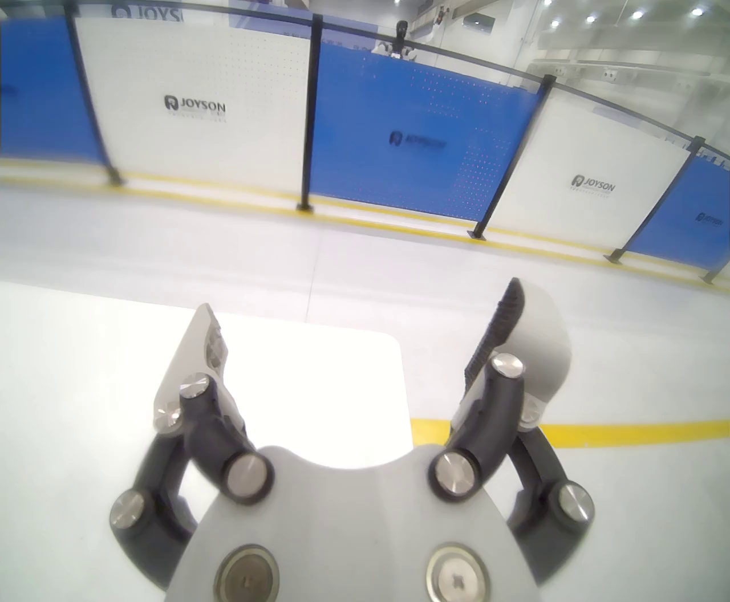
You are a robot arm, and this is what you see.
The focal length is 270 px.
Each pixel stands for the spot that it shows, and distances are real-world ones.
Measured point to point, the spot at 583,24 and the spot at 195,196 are 2.92m apart.
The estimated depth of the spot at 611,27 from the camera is 1.58m.
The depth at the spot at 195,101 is 1.69m.
